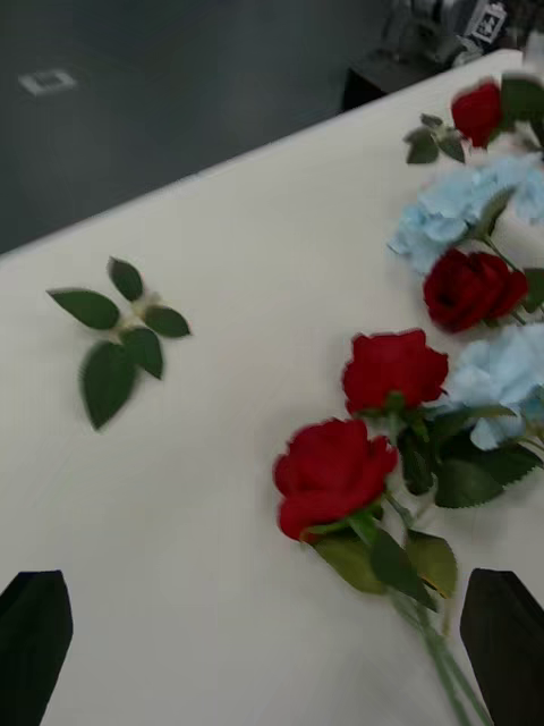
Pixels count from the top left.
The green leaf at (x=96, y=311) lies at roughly 380 millimeters from the camera.
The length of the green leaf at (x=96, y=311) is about 56 millimeters.
